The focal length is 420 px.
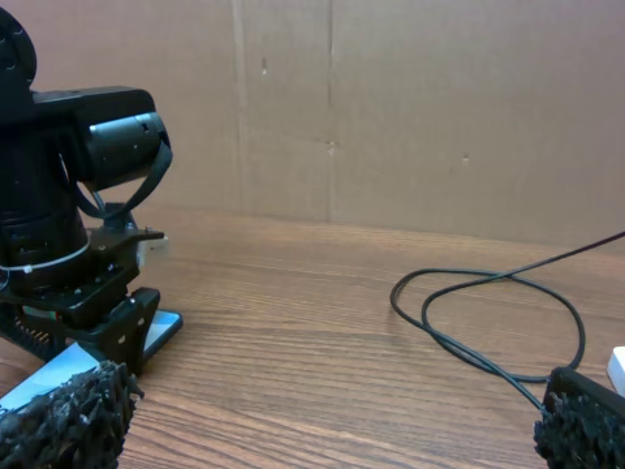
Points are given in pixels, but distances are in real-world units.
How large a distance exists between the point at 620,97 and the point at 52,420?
61.4 cm

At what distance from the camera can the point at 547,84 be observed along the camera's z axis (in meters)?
0.500

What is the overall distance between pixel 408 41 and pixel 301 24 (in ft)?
0.479

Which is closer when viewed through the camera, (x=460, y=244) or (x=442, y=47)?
(x=442, y=47)

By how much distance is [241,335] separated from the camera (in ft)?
1.355

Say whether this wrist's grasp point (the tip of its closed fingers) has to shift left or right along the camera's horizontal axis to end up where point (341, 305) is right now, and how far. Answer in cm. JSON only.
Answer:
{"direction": "right", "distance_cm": 2.6}

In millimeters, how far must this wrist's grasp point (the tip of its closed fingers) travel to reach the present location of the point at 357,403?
256

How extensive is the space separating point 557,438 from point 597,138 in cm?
54.3

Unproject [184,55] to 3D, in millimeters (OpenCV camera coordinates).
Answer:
(-189, -265, 636)

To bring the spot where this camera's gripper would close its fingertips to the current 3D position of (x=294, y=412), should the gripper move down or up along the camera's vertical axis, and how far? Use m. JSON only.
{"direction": "down", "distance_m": 0.102}

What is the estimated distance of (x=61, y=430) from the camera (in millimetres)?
75

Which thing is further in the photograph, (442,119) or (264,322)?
(442,119)

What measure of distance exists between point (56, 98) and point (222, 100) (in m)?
0.382

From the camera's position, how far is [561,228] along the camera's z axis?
557mm

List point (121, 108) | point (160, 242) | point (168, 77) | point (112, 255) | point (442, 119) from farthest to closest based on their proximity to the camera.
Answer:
1. point (168, 77)
2. point (442, 119)
3. point (160, 242)
4. point (112, 255)
5. point (121, 108)

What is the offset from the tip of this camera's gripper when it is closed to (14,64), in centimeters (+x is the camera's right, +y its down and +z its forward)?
(-17.5, -13.1, 15.4)

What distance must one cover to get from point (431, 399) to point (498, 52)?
16.52 inches

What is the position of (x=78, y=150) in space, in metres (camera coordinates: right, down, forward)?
(-0.158, -0.057, 0.297)

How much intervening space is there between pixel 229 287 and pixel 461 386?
0.900 ft

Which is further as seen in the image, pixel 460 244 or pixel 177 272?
pixel 460 244

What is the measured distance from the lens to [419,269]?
51.6 centimetres

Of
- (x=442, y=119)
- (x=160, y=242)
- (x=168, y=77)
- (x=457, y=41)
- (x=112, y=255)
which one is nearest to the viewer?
(x=112, y=255)

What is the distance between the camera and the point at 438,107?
1.807 ft

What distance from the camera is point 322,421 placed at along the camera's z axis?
1.035 ft

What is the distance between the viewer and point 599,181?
521 mm

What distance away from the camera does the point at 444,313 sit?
17.01 inches

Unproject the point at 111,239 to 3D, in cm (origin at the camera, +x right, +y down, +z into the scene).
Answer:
(-16.8, 0.4, 36.5)
